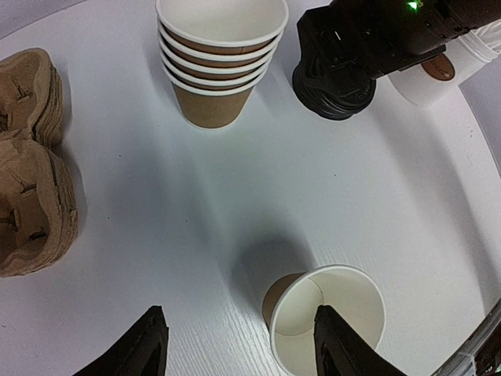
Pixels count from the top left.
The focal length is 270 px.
Q: When laying out callouts, which side of the brown logo, left or right, is nearer the gripper?
(A) right
(B) left
A: B
Q: Claim one: the top cup sits left of the brown logo. Claim two: the top cup sits right of the brown logo. Which claim is false, the second claim or the first claim?
(A) the first claim
(B) the second claim
A: B
Q: With two side-by-side cameras at this spot, which would have the smaller pixel offset between views: the brown logo or the top cup?
(A) the top cup
(B) the brown logo
A: B
